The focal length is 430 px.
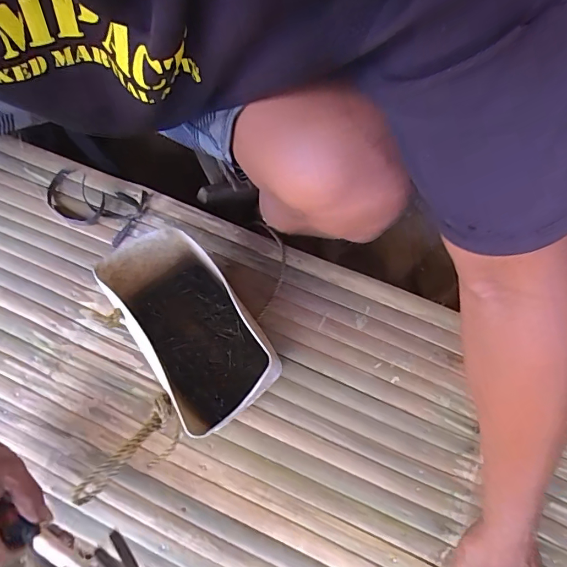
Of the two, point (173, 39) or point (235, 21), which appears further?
point (173, 39)

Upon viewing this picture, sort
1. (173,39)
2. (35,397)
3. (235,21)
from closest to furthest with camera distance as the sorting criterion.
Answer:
(235,21) → (173,39) → (35,397)

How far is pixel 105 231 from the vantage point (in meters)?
0.579

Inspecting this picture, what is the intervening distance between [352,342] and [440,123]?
1.138 feet

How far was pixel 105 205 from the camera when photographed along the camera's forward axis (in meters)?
0.579

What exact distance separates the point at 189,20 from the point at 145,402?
0.399 metres

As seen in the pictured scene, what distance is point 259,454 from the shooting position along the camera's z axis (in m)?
0.479

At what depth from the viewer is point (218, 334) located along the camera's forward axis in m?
0.508

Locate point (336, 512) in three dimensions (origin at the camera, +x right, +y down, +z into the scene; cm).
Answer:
(5.6, 24.2, 45.6)

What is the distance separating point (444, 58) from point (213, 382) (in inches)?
15.63

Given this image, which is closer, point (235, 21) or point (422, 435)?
point (235, 21)

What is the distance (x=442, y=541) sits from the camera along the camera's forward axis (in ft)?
1.467

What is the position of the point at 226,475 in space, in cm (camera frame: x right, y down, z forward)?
(-6.2, 21.0, 47.1)

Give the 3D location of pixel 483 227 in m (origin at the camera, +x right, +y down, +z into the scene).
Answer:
(0.104, -0.029, 0.225)

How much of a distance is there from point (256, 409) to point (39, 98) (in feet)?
1.182

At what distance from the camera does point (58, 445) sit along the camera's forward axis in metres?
0.481

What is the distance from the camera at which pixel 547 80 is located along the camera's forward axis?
0.593ft

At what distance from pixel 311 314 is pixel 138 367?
0.216 m

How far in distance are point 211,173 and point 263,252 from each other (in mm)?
161

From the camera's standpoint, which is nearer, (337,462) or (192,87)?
(192,87)

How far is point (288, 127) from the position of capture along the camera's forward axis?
0.939 feet

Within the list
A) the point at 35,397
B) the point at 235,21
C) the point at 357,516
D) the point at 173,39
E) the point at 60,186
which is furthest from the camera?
the point at 60,186

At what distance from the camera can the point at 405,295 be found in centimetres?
53.5
